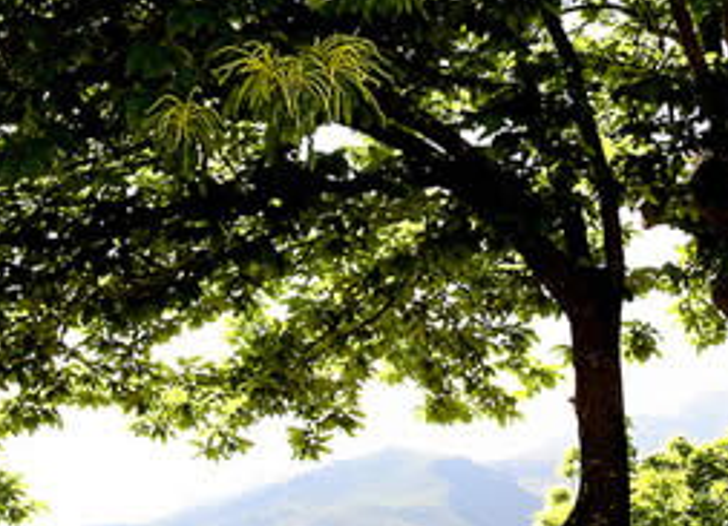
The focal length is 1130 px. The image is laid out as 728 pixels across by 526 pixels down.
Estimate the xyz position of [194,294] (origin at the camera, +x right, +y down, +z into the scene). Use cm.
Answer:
(-140, 25, 950)

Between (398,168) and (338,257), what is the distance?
1.72 meters

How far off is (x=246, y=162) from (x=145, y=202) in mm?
1001

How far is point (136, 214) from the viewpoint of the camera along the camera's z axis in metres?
8.86

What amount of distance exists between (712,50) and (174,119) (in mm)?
6694

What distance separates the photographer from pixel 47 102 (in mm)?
5097

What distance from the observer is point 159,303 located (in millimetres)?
9418

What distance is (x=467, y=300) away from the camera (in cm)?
1210

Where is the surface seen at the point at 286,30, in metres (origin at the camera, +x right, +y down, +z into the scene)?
(-0.34, -1.04, 5.02)

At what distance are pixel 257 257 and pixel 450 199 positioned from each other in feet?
9.45

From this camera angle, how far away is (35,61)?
5.10 m

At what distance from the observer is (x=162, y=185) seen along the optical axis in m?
10.1

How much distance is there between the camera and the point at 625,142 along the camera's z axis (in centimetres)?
1083

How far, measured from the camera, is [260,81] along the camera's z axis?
13.5 ft

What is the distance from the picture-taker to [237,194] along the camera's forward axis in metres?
8.83

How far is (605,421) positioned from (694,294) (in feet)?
12.9

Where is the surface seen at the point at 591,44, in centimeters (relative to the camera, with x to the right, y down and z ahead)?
(259, -250, 1268)

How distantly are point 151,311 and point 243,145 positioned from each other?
157 cm
